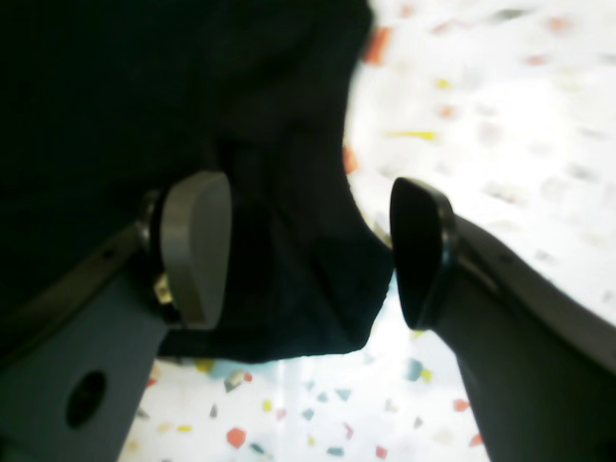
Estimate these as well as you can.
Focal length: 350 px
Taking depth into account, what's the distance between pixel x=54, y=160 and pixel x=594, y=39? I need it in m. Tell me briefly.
Straight-line distance, pixel x=54, y=160 to pixel x=594, y=39: 0.286 metres.
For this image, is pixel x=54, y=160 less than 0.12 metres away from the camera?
no
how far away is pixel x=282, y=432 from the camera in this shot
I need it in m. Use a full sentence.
The camera is separated from pixel x=282, y=432 by 0.208 metres.
